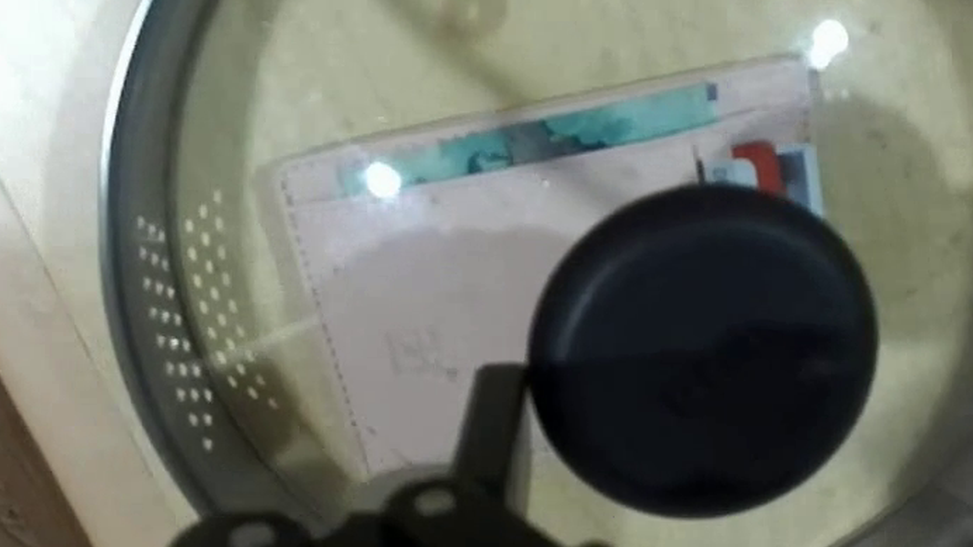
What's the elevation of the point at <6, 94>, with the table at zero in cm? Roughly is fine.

Approximately 0 centimeters

